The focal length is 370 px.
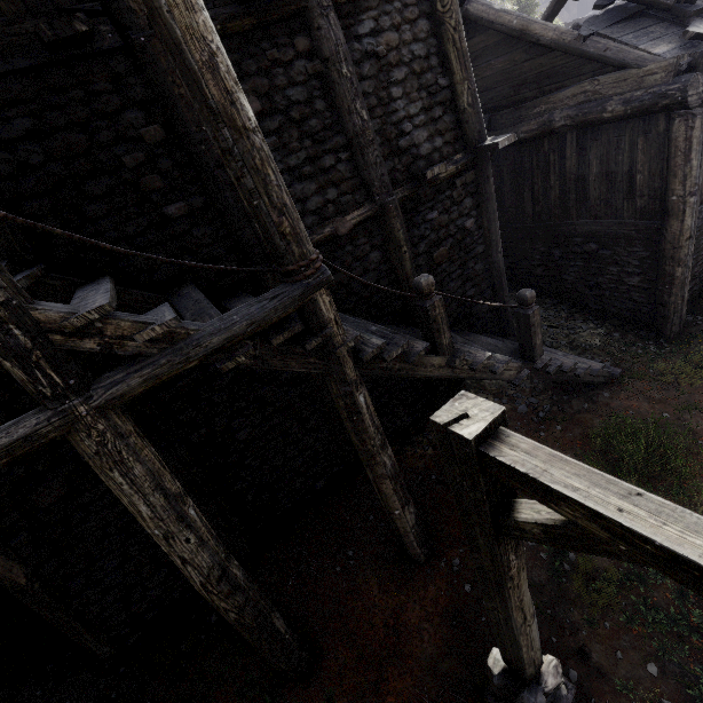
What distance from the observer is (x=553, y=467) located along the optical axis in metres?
1.69

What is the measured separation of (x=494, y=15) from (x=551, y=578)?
11.5 m

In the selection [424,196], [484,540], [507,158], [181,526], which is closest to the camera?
[484,540]

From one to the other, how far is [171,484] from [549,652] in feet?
17.0

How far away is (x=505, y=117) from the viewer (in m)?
9.64

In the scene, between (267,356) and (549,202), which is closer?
(267,356)

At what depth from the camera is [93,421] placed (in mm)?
3042

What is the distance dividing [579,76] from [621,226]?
3.34 meters

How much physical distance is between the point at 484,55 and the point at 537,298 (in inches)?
254

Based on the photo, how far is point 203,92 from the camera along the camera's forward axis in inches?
116

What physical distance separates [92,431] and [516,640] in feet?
13.0

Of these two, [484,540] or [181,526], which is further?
[181,526]

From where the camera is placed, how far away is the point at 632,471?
5.74 meters

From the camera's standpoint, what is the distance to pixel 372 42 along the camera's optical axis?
570 cm

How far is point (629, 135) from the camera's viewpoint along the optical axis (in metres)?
7.59

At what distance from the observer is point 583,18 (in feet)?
94.8

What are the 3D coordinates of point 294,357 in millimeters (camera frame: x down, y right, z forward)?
(68, -610, 3953)

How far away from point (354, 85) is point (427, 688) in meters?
8.53

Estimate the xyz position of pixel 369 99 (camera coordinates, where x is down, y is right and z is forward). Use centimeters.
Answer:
(-404, 29, 588)

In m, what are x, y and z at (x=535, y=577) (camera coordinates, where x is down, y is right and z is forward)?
(3.40, 2.77, 5.49)

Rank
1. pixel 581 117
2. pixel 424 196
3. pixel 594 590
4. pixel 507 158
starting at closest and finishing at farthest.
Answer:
pixel 594 590 → pixel 424 196 → pixel 581 117 → pixel 507 158

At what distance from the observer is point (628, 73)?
7.23m

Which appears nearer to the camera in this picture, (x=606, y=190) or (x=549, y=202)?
(x=606, y=190)
